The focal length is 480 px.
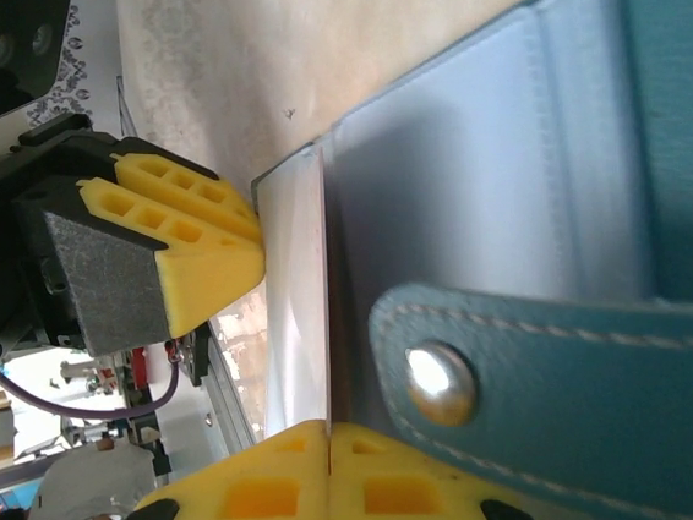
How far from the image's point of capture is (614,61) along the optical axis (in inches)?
2.45

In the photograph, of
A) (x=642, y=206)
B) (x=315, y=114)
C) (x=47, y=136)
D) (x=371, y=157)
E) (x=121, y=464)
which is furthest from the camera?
(x=121, y=464)

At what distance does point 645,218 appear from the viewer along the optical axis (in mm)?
62

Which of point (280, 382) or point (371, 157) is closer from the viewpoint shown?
point (371, 157)

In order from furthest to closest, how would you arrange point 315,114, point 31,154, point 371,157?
1. point 31,154
2. point 315,114
3. point 371,157

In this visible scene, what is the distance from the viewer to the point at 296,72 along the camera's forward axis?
14.4 centimetres

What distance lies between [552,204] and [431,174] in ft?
0.089

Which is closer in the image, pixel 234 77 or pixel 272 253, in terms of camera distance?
pixel 272 253

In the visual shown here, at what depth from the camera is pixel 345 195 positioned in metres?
0.124

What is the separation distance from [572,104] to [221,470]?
0.073 meters

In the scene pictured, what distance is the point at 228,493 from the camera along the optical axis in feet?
0.218

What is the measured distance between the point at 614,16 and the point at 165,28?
0.295m

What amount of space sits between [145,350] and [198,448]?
0.430 m

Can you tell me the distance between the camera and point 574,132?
0.223ft

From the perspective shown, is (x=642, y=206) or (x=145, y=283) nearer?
(x=642, y=206)

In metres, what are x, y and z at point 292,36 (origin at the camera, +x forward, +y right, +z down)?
(0.142, -0.016, -0.066)

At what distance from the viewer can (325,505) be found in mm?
62

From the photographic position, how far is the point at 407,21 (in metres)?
0.097

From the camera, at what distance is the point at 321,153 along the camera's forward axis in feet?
0.423

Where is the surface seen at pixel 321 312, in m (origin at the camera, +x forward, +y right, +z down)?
(0.129, -0.007, 0.014)

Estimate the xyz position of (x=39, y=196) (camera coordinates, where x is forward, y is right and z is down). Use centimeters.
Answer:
(14.6, -9.6, -2.0)

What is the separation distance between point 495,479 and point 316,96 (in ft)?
0.354

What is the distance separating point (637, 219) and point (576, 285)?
1.3 cm
